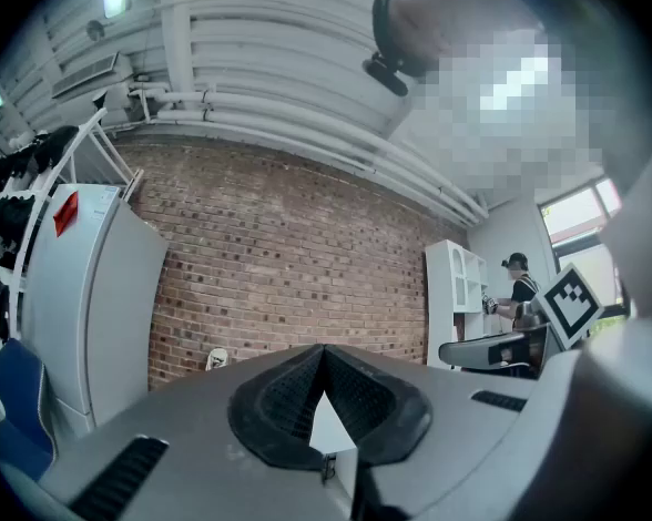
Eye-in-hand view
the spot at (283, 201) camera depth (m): 1.19
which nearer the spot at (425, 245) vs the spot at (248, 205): spot at (248, 205)
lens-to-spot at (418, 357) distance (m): 1.28
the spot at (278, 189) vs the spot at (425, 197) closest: spot at (278, 189)
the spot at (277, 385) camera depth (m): 0.06
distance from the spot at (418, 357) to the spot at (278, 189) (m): 1.86
